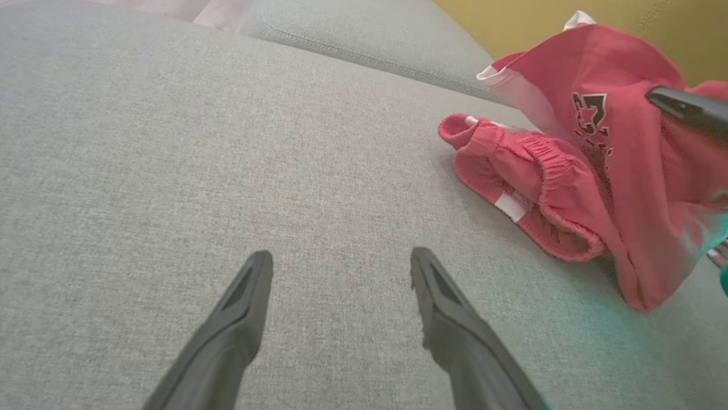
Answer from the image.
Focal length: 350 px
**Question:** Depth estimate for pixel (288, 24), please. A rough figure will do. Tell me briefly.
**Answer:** Roughly 59 centimeters.

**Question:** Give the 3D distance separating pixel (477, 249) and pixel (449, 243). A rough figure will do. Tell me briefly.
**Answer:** Looks like 2 centimeters.

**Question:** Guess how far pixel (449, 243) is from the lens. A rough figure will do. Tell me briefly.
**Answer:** About 22 centimeters.

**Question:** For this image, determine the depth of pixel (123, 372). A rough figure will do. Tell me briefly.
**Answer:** Approximately 12 centimeters.

